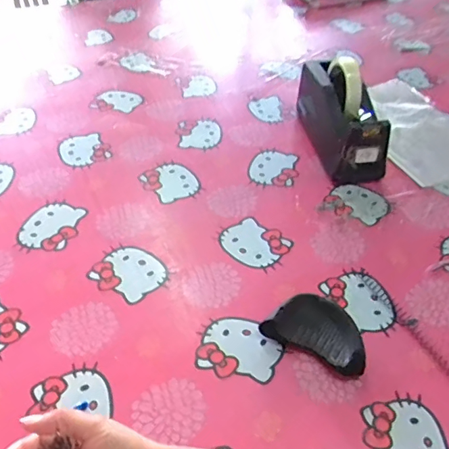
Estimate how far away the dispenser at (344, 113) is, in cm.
70.2
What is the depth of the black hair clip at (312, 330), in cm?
48.7
